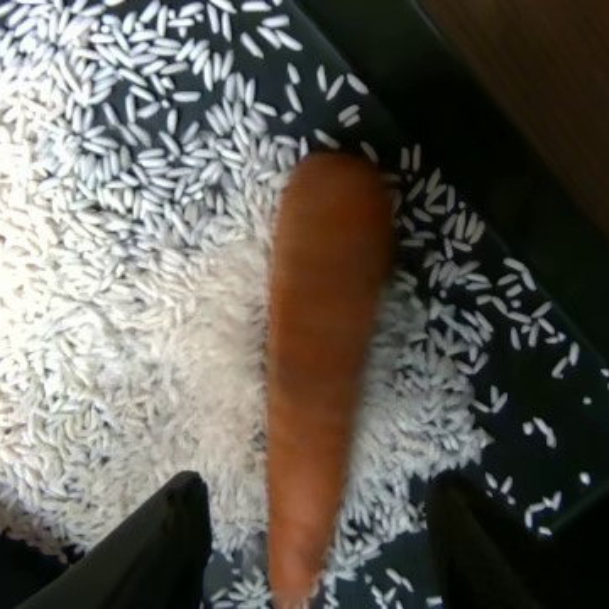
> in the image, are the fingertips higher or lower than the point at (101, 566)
Higher
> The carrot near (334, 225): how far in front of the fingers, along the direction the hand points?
Around 4.7 cm
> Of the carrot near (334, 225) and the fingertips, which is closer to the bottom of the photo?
The fingertips
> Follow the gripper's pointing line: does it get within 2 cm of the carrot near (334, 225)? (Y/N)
N
